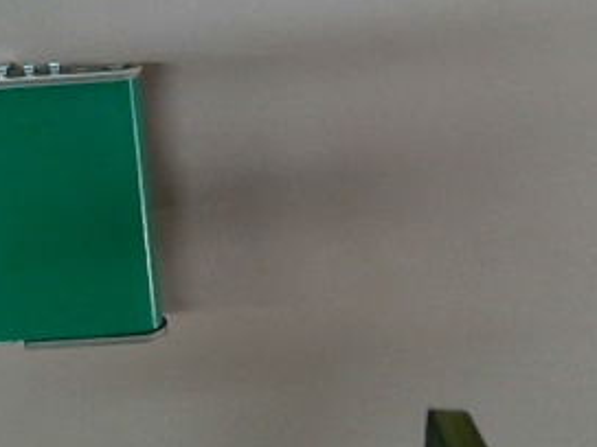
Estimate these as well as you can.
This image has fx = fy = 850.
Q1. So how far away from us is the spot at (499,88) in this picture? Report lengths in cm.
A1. About 53.0 centimetres

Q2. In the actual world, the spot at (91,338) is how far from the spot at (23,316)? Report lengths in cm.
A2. About 4.1 centimetres

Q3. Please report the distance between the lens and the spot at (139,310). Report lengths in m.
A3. About 0.495 metres

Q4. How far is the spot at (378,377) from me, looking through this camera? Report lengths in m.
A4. About 0.600 metres

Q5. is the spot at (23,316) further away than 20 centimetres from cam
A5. Yes

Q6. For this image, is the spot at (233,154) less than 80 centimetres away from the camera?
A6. Yes

